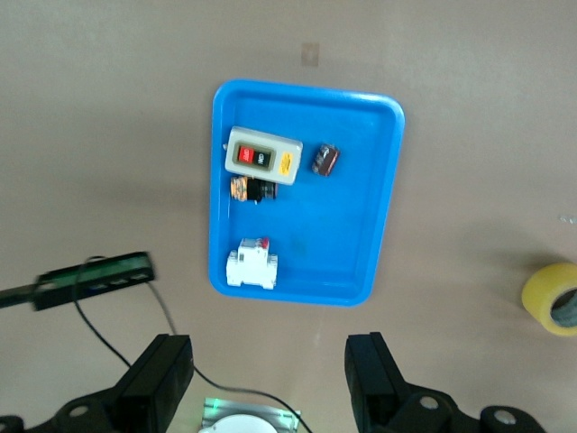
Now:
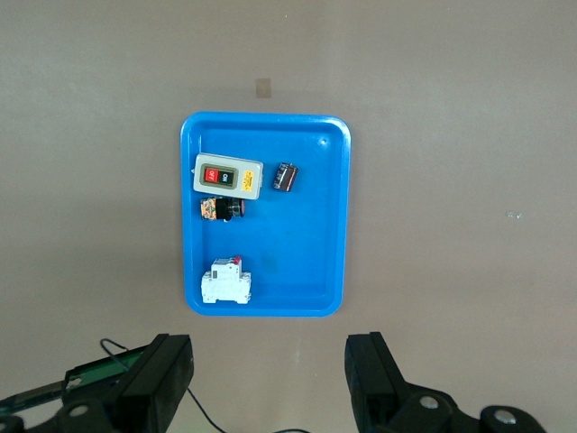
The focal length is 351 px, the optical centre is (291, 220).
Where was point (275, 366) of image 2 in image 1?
[294, 347]
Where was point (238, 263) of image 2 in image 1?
[266, 247]
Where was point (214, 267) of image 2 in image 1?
[241, 250]
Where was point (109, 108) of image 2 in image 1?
[132, 65]
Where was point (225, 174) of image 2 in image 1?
[261, 154]
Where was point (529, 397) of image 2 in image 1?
[543, 394]
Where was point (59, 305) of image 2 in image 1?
hidden
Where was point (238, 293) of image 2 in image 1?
[264, 278]
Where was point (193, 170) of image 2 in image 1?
[225, 146]
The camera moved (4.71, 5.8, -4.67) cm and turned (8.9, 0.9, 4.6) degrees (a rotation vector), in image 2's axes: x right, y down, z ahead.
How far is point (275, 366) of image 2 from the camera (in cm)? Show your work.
Match in image 1: (294, 347)
Lens distortion: small
Corrected for the turn = (294, 347) rotated by (-8.9, -0.9, -4.6) degrees = (302, 412)
Shift in y = 412 - 366 = 46 px
Pixels from centre = 412 - 220 = 192 px
Depth = (focal length * move down - pixels from centre * move ahead) / shift = (351 * 5.8 - 192 * (-4.67)) / 46 = (2035.8 - (-896.64)) / 46 = 2932.44 / 46 = 63.7 cm
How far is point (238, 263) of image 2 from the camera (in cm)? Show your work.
Match in image 1: (266, 247)
Lens distortion: small
Corrected for the turn = (266, 247) rotated by (-8.9, -0.9, -4.6) degrees = (264, 305)
Shift in y = 305 - 263 = 42 px
Pixels from centre = 305 - 220 = 85 px
Depth = (focal length * move down - pixels from centre * move ahead) / shift = (351 * 5.8 - 85 * (-4.67)) / 42 = (2035.8 - (-396.95)) / 42 = 2432.75 / 42 = 57.9 cm
